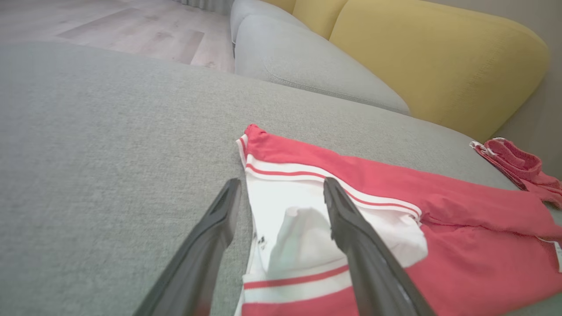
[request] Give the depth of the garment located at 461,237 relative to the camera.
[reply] approx. 19.6 centimeters
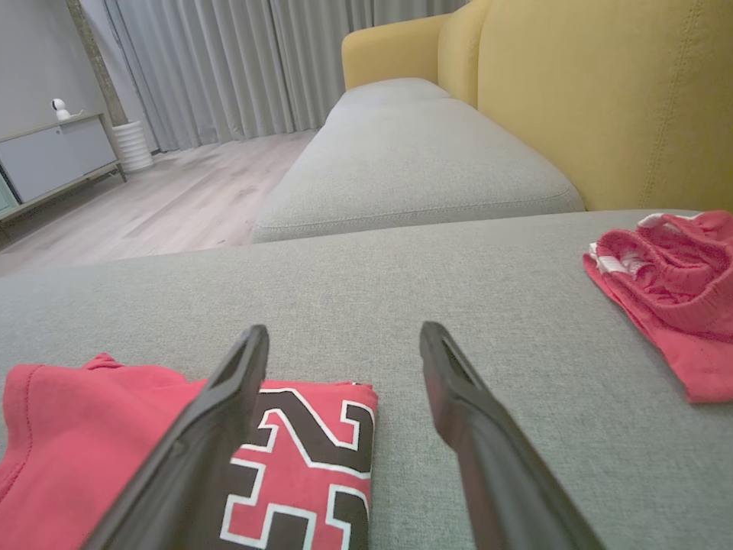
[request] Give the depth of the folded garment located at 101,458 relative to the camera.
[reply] approx. 16.3 centimeters
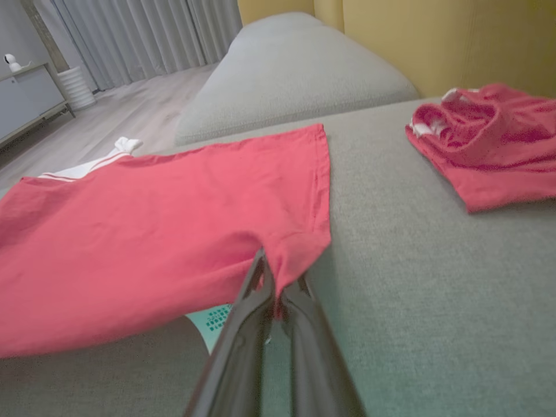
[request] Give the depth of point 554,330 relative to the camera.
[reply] approx. 14.8 centimeters
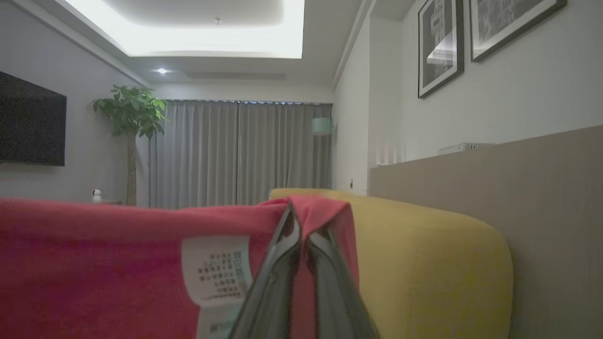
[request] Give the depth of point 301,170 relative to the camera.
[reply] approx. 388.1 centimeters
